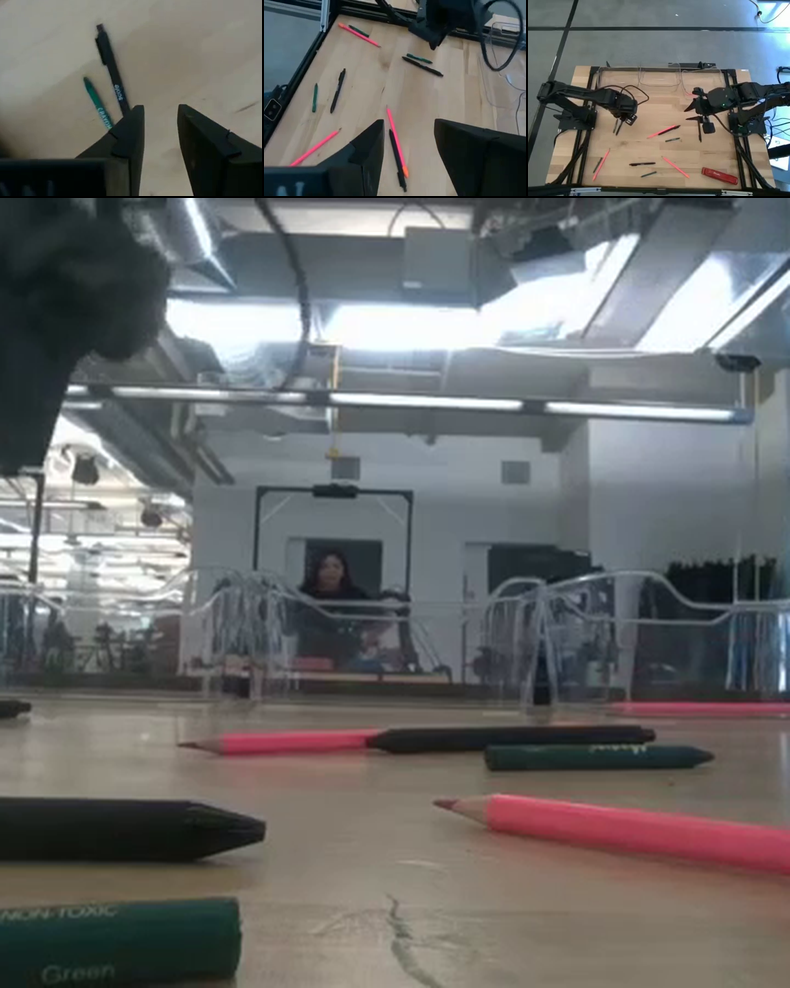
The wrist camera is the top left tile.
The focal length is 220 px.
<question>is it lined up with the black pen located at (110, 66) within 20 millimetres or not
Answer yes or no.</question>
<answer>no</answer>
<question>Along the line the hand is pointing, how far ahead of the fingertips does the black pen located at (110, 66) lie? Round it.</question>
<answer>12 centimetres from the fingertips.</answer>
